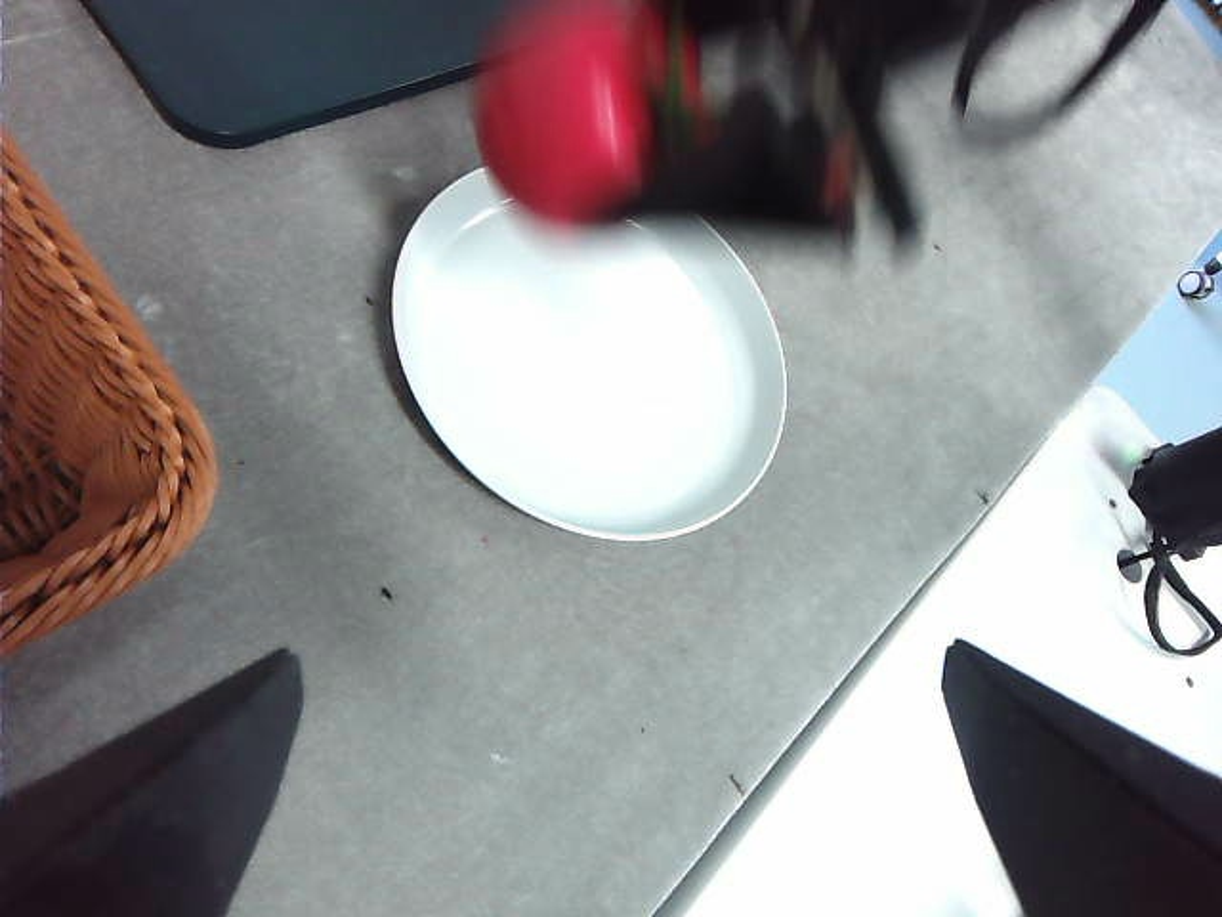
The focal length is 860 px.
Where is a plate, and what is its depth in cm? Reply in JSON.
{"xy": [573, 440], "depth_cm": 37.5}
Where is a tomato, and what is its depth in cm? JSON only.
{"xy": [568, 106], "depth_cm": 21.1}
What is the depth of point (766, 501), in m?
0.413
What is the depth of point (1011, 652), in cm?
44.4
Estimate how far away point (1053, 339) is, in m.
0.553
